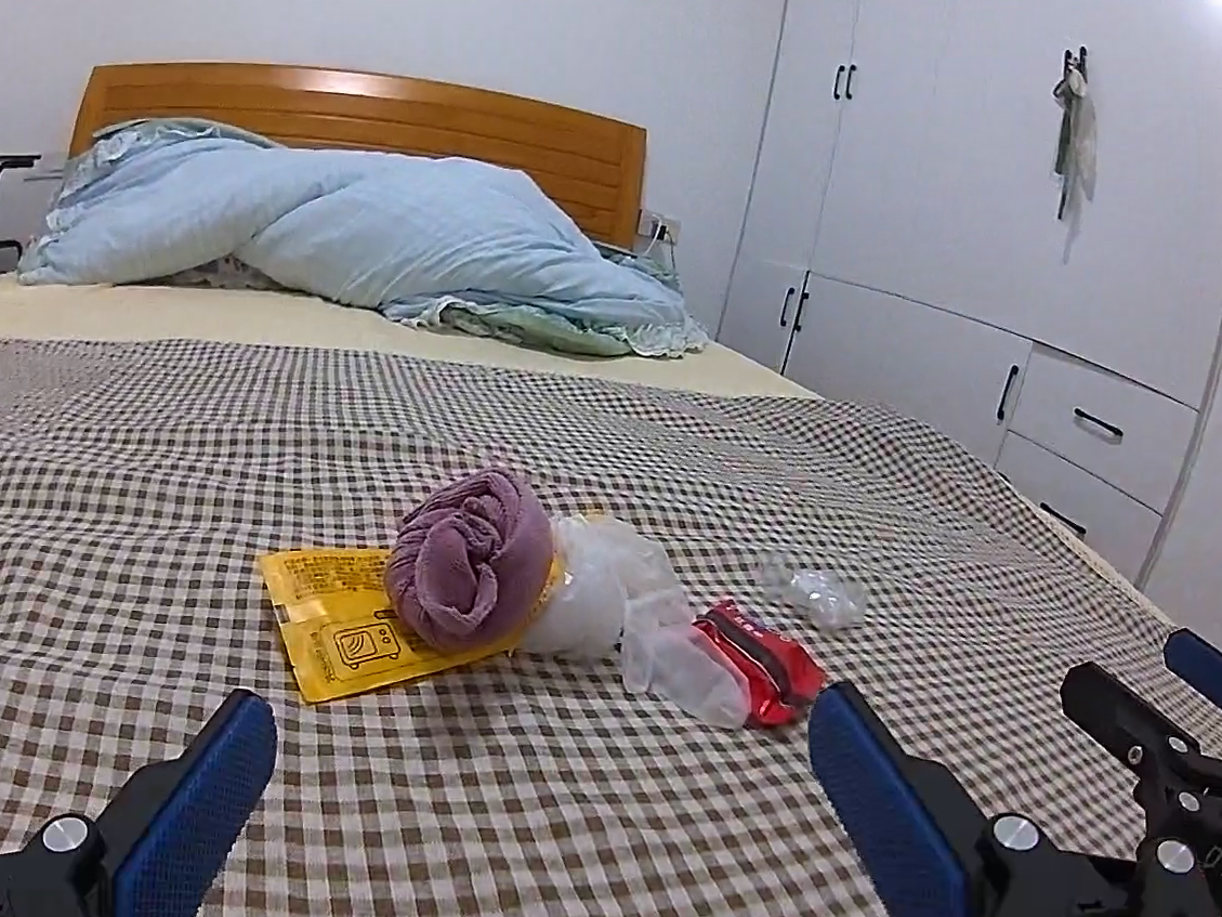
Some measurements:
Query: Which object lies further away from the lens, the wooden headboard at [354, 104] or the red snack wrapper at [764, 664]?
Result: the wooden headboard
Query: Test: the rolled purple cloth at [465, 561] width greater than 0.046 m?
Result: yep
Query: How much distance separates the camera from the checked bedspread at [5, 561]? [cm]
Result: ~26.6 cm
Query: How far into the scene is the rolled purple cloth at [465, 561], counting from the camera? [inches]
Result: ~10.1 in
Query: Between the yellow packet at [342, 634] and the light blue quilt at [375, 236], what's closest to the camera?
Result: the yellow packet
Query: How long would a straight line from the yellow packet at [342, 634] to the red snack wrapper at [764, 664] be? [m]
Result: ~0.199 m
